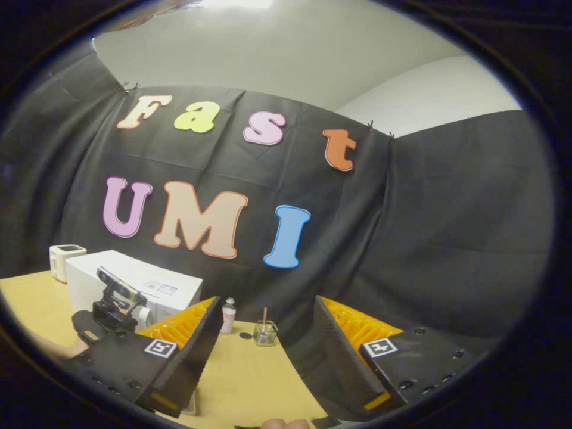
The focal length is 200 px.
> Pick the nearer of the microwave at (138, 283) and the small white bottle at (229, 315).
microwave
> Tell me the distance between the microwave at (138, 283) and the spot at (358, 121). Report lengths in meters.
1.897
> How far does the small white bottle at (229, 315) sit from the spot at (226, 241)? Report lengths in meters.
0.354
